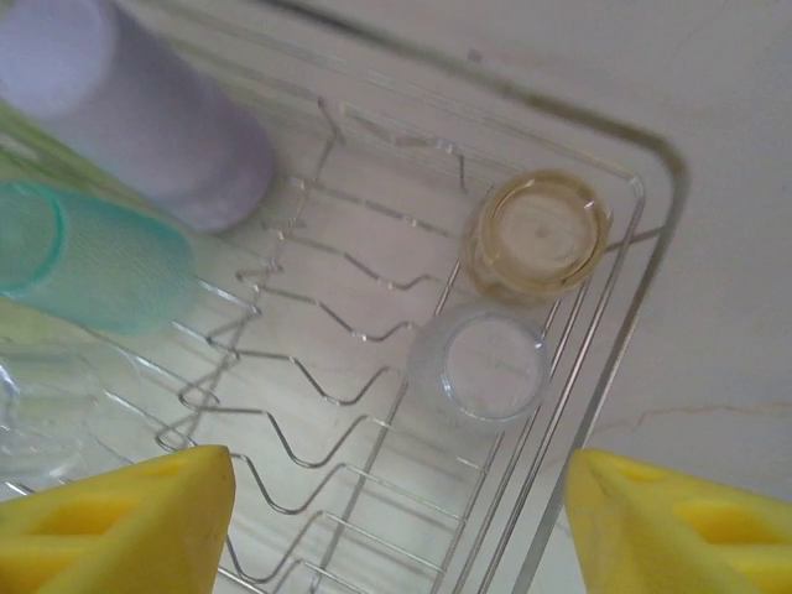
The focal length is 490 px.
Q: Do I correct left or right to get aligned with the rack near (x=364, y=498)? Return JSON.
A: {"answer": "left"}
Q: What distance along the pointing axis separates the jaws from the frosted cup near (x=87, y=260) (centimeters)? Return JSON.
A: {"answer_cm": 15}
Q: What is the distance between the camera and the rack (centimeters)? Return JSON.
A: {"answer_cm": 31}
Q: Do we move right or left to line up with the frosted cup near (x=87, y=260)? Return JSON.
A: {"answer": "left"}
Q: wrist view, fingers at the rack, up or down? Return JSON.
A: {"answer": "down"}
